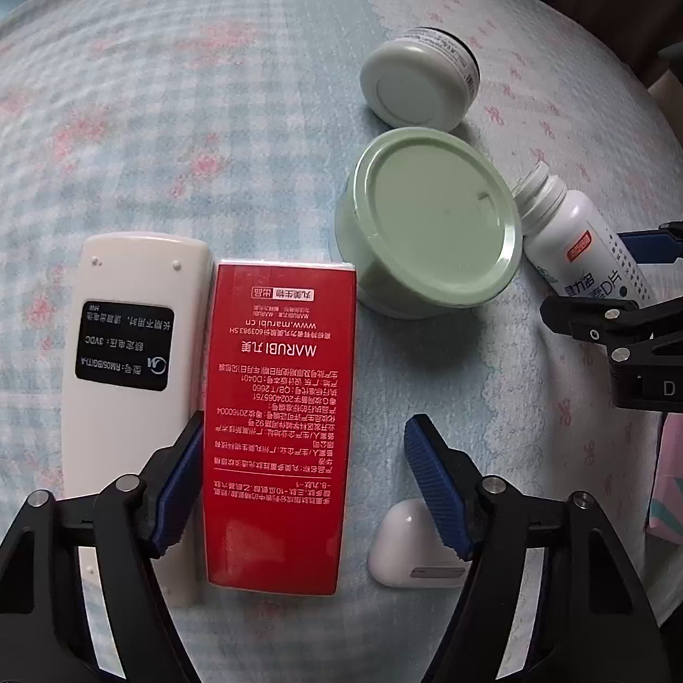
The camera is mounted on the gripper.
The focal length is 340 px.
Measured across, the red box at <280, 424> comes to 0.041 m.
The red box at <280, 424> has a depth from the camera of 0.089 m.
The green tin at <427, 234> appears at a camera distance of 0.101 m.
